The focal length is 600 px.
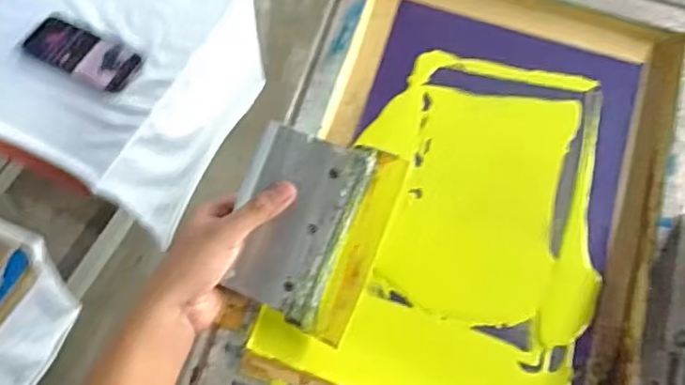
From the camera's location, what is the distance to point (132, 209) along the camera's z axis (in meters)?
0.905

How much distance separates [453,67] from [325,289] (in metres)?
0.258

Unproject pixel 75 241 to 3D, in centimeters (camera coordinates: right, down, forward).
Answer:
(-75.3, 13.9, 169.2)

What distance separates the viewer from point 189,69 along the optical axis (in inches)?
34.63

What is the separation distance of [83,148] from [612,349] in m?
0.679

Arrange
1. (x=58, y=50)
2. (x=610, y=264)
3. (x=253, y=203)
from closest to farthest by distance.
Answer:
(x=253, y=203) < (x=610, y=264) < (x=58, y=50)

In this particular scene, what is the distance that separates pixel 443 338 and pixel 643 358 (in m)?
0.160

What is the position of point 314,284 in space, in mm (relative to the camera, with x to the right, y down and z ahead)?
(-22, 73, 476)

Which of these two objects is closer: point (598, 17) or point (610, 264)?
point (610, 264)

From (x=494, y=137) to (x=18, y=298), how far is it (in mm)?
574

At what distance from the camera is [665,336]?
19.04 inches

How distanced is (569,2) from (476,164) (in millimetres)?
193

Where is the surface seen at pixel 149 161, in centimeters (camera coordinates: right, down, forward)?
(-28.1, -4.6, 87.3)

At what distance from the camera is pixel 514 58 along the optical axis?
625mm

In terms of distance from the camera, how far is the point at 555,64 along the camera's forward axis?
2.019 feet

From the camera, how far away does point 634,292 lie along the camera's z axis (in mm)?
514

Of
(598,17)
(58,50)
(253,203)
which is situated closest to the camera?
(253,203)

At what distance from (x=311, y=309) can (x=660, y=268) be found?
298mm

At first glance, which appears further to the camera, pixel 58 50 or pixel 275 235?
pixel 58 50

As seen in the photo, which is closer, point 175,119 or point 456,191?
point 456,191

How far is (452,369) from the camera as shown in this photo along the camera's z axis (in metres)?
0.504

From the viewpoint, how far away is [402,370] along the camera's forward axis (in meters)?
0.500

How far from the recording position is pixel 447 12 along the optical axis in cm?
61.8
